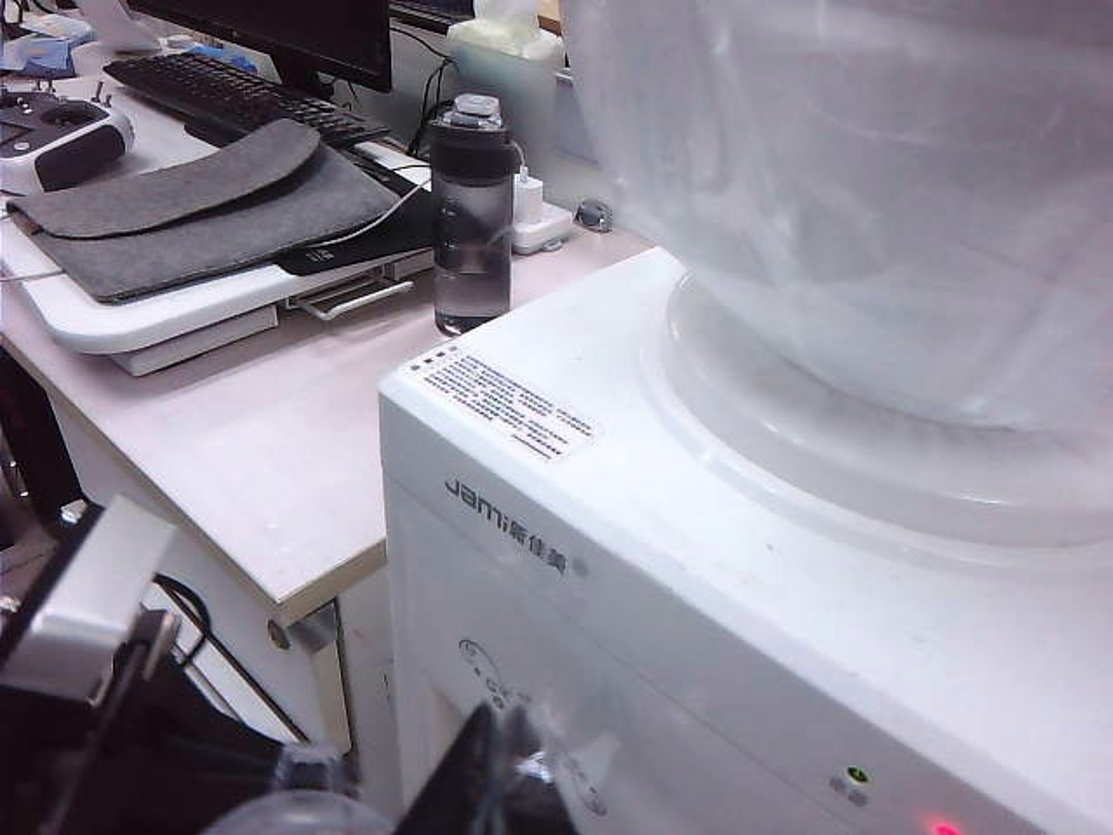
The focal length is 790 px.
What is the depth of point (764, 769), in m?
0.229
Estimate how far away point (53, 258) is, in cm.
65.1
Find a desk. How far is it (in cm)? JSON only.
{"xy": [228, 437], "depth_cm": 58.8}
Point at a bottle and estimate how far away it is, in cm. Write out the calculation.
Pixel: (472, 216)
Opposite edges: (433, 213), (513, 213)
Span in the image = 513 - 433 = 80 px
Real span: about 6.8 cm
Distance = focal length * real span / span in the image = 790 * 6.8 / 80 = 67.2 cm
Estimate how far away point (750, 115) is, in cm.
18.9
